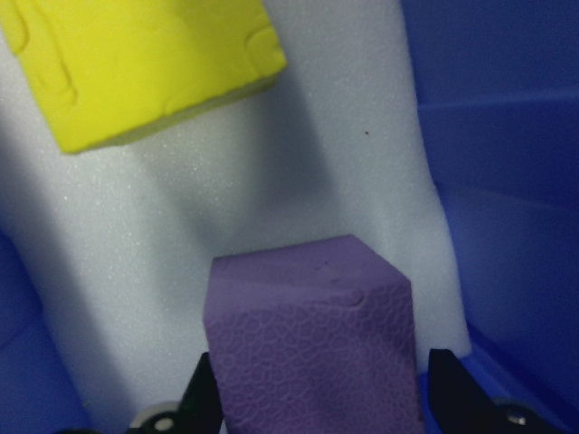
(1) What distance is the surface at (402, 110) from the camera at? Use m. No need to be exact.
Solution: 0.17 metres
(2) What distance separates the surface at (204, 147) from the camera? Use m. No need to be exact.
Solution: 0.16 metres
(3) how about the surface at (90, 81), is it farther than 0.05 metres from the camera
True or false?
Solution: true
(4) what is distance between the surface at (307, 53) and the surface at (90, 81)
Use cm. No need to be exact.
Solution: 9 centimetres
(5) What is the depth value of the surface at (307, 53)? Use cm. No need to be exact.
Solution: 16 centimetres
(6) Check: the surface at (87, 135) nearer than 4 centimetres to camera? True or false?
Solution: false
